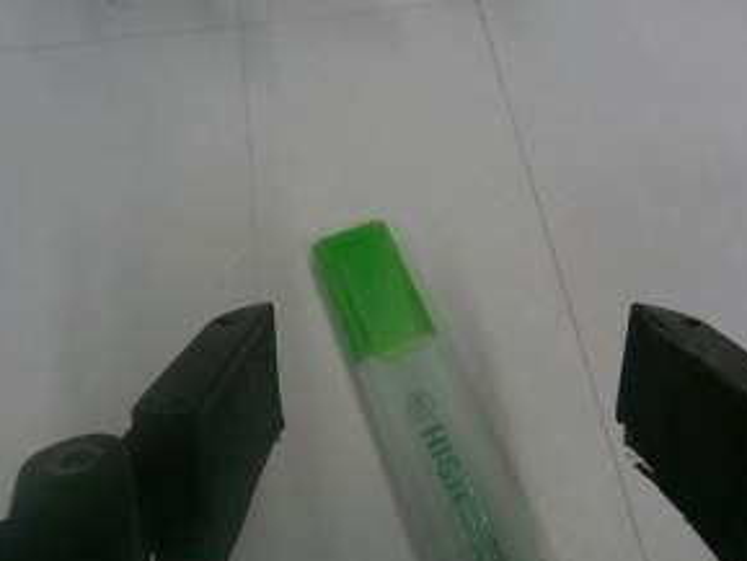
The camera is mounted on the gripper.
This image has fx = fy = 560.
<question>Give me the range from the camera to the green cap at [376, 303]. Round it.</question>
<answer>15 cm</answer>
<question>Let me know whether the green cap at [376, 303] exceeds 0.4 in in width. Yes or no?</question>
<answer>yes</answer>
